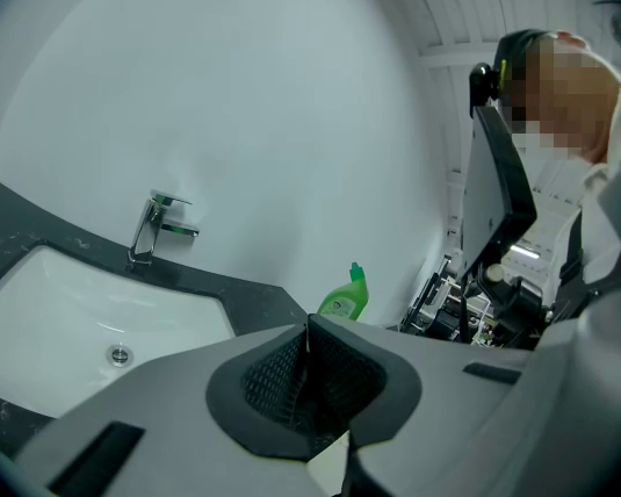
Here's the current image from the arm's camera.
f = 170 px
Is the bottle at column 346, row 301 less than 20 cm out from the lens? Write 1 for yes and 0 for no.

0

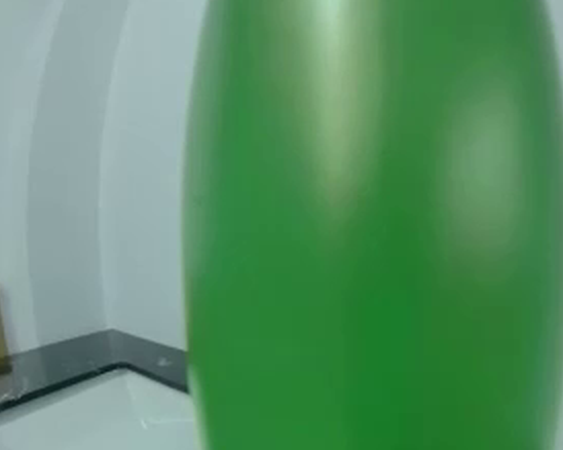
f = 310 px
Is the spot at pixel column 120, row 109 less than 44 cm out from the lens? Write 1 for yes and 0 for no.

0

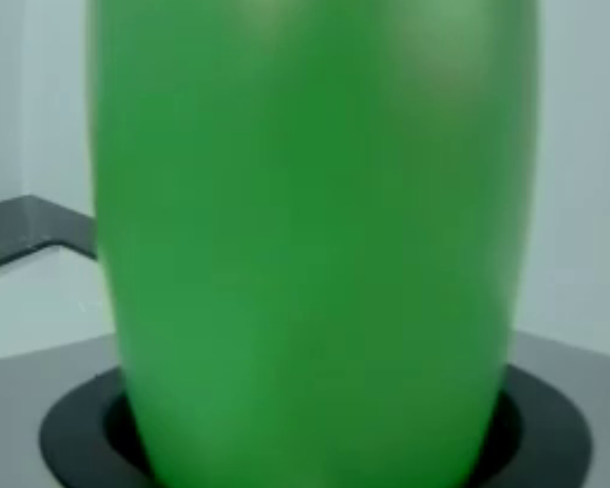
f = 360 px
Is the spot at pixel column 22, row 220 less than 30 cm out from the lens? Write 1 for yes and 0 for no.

0

